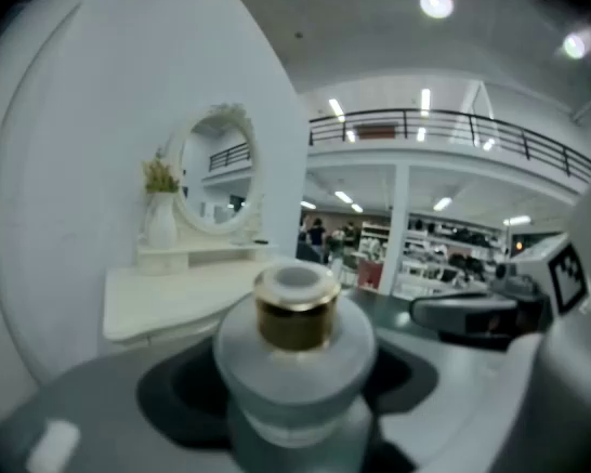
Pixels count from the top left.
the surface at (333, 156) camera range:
323 cm.
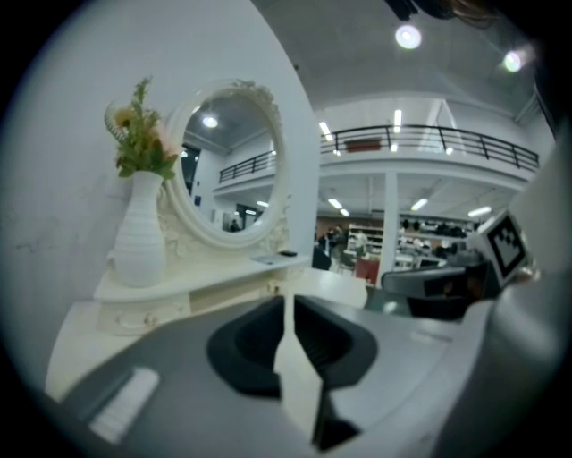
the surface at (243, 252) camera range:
48 cm.
